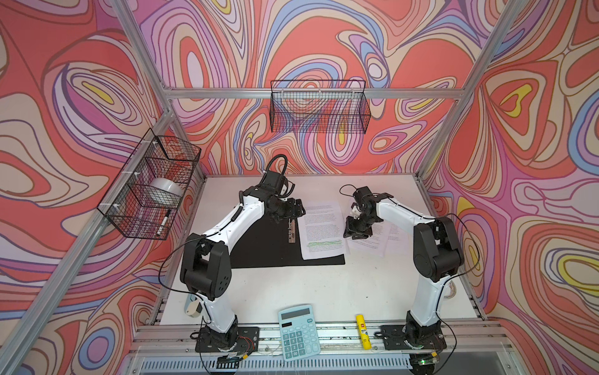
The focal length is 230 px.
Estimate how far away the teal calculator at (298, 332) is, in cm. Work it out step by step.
Edge pixels: (280, 335), (317, 329)
Actual size ≈ 11.9 cm
Size in pixels = √((317 - 280)² + (335 - 329)²) = 37 px
Distance = focal length · actual size / size in pixels = 230 · 11.9 / 37 = 74.0 cm
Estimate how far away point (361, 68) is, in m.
0.89
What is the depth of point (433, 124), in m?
1.07
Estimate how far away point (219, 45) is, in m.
0.82
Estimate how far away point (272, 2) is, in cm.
73.8
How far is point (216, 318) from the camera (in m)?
0.58
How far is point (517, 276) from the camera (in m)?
0.71
